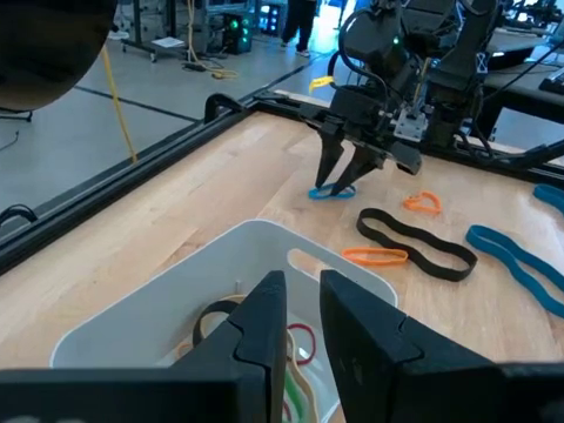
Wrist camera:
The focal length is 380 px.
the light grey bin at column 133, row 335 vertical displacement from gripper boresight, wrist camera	down 11 centimetres
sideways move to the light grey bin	left 10 centimetres
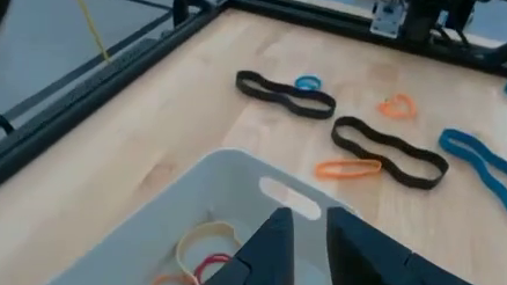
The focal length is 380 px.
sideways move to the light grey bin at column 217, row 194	left 6 centimetres
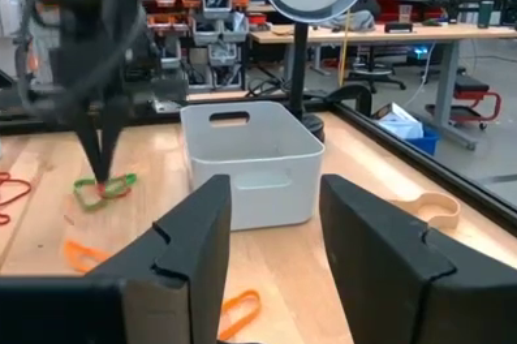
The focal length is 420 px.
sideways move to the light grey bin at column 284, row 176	right 4 centimetres
